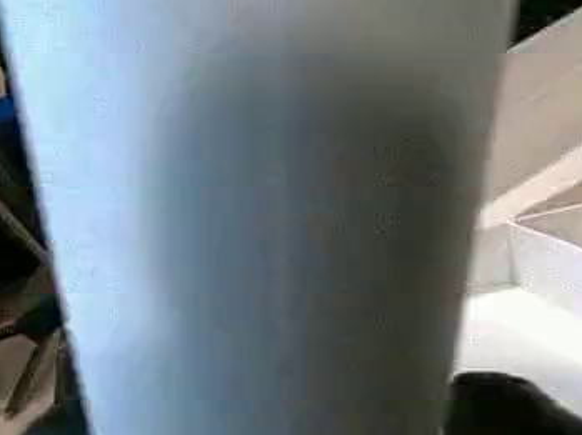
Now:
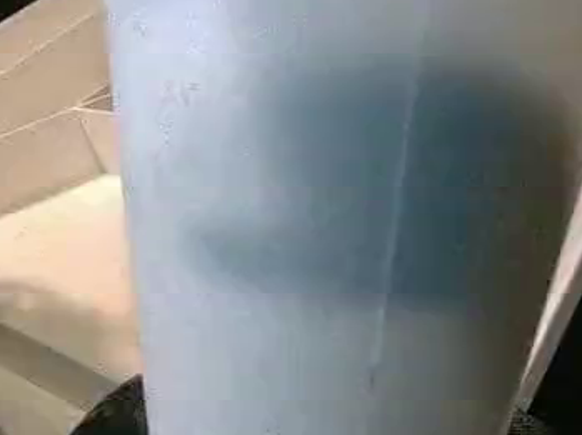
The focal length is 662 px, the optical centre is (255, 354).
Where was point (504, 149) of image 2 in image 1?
on the gripper
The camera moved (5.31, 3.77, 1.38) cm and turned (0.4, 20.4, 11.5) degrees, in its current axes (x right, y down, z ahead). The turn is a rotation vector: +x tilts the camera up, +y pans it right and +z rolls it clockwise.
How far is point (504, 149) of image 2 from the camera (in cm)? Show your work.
Same point in image 1: it moves with the camera, so can't triangulate
Depth by eye ≈ 4.7 cm
